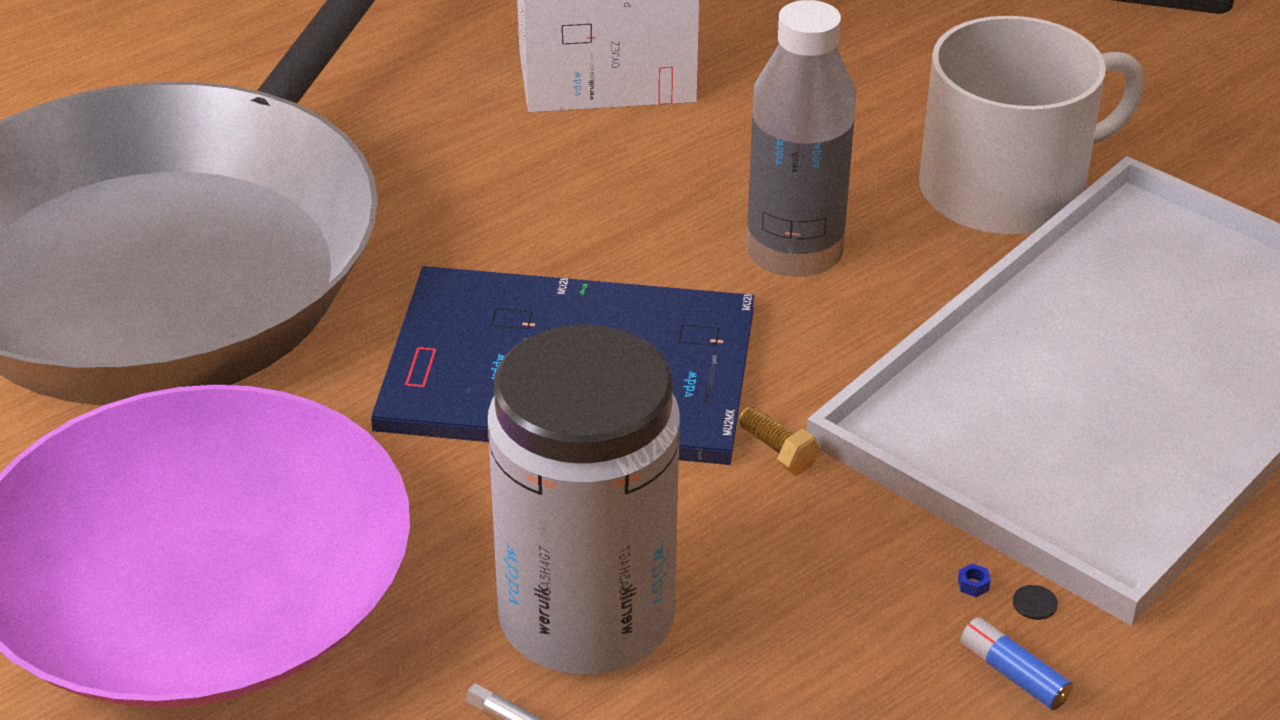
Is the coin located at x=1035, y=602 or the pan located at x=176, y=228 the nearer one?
The coin.
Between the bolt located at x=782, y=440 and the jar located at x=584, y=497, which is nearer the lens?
The jar.
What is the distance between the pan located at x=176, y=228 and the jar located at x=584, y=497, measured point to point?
398 mm.
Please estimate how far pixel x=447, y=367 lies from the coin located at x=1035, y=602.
306 mm.
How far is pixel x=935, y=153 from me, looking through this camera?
1161 mm.
